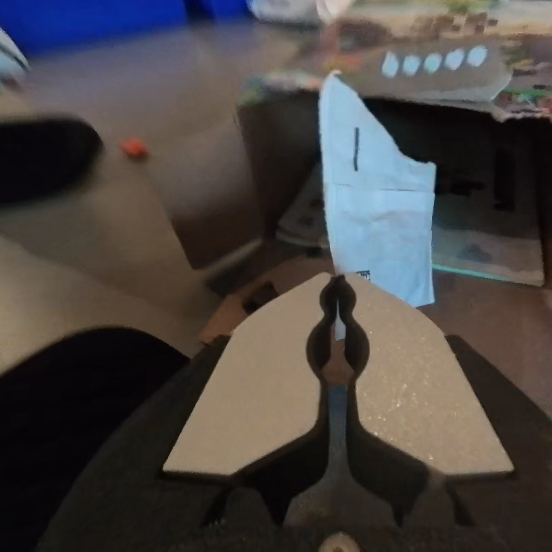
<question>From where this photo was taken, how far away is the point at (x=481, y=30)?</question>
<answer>25.3 cm</answer>
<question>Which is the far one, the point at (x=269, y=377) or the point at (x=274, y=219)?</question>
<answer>The point at (x=274, y=219)</answer>
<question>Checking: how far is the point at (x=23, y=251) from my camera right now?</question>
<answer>29.9 cm</answer>
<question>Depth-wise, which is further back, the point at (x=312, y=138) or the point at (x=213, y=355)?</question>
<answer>The point at (x=312, y=138)</answer>
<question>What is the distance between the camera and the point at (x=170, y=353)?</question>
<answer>19.5 cm</answer>
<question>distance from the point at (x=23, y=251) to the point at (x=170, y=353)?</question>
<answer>16.9 cm</answer>
